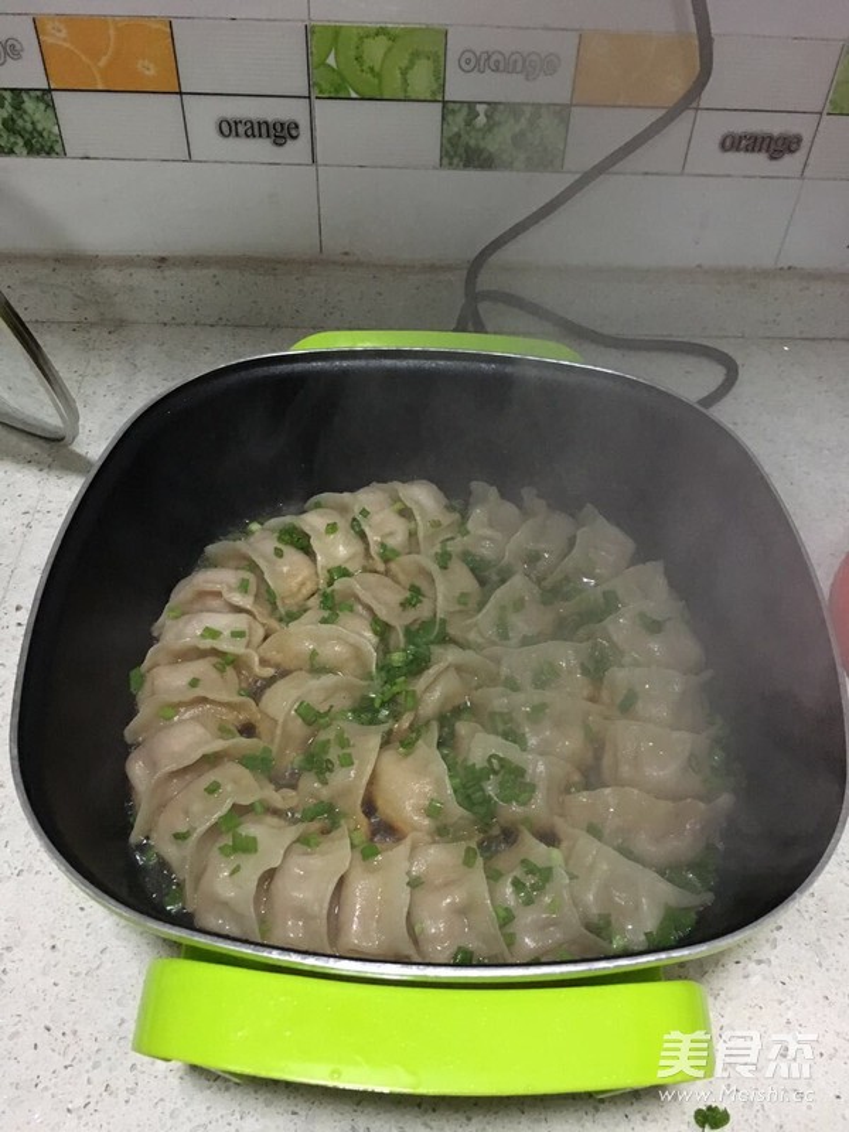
What's the depth to the dumpling at 647,822 (cm)? Tell me briefly.
Answer: Roughly 59.1 cm from the viewpoint.
